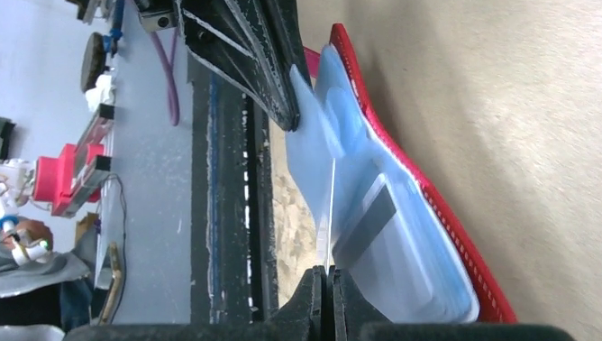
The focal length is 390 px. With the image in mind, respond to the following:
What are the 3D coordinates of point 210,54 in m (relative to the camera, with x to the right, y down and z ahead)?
(-0.048, -0.062, 0.218)

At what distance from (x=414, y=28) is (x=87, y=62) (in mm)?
2493

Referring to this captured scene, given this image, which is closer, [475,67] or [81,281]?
[475,67]

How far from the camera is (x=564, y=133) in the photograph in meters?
0.145

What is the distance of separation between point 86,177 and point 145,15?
726mm

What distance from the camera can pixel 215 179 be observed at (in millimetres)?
392

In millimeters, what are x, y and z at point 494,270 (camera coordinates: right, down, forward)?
(83, 43, 159)

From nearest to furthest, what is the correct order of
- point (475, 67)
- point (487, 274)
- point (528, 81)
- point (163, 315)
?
point (487, 274) → point (528, 81) → point (475, 67) → point (163, 315)

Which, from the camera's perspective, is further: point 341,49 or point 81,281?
point 81,281

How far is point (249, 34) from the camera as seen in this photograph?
0.589ft

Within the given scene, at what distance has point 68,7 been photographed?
2.713 m

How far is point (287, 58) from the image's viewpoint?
186 mm

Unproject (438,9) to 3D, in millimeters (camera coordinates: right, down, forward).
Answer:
(73, -85, 205)

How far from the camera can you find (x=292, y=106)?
0.619 feet

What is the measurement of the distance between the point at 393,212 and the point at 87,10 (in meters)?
1.735

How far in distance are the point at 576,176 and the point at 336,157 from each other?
9.4 cm

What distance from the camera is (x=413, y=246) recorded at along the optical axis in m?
0.138

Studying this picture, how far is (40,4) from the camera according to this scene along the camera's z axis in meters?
2.645

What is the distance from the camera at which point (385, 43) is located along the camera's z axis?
23.4 centimetres

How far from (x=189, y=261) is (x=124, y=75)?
51.6cm

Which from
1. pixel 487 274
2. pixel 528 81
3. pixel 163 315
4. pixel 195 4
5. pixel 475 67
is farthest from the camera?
pixel 163 315

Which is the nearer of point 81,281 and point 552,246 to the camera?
point 552,246

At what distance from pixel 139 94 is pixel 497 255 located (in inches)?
25.24
